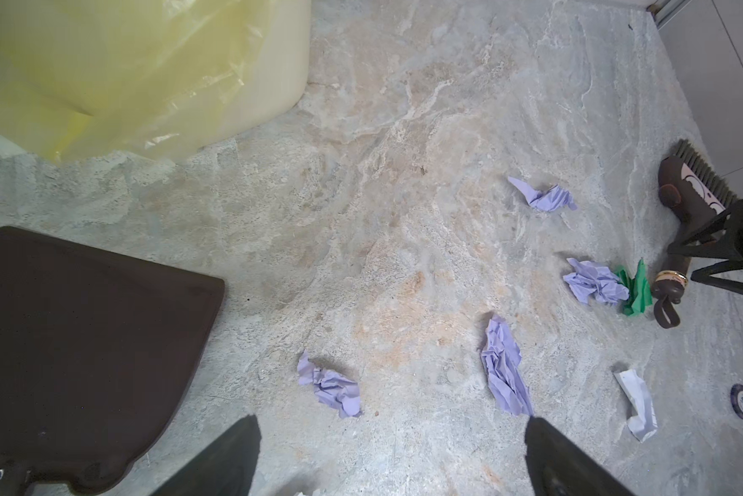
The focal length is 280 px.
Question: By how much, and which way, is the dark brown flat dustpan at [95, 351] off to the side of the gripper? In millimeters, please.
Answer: 218 mm to the left

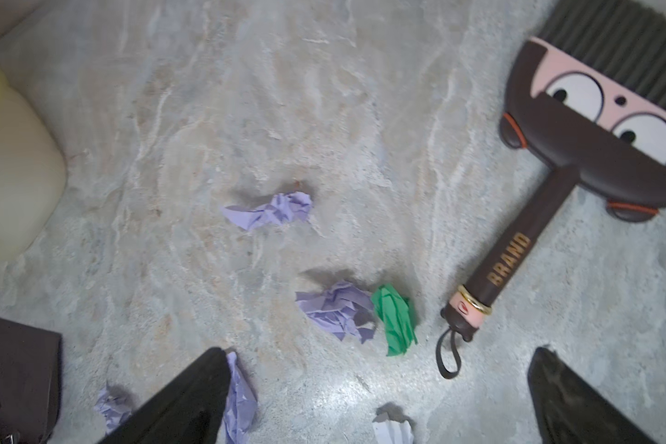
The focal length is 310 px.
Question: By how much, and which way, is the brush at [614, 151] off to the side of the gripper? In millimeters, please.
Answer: 176 mm to the right

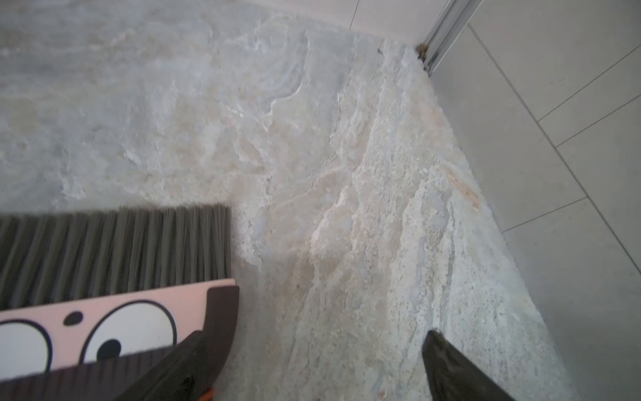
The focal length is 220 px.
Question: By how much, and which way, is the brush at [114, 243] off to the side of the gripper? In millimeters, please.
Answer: 123 mm to the left

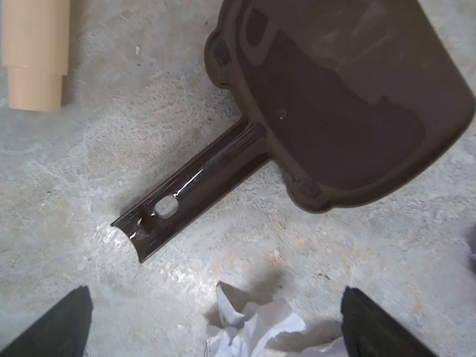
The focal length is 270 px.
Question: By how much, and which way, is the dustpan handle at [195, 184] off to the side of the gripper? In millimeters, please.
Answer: 11 mm to the left

